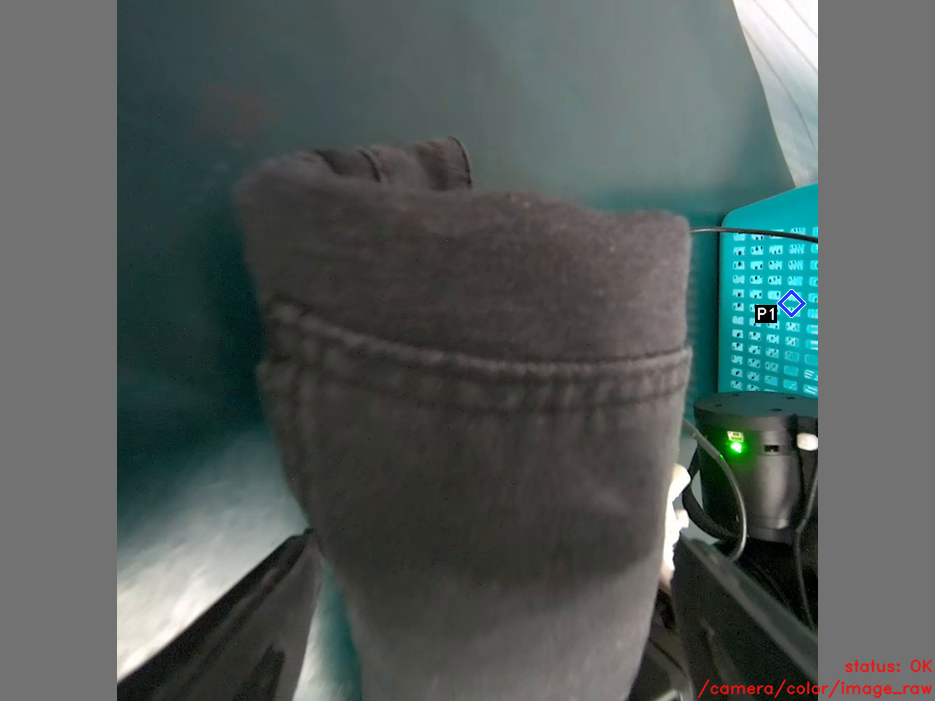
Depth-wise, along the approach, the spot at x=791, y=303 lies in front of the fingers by 0.21 meters.
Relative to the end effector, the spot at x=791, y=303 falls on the right.
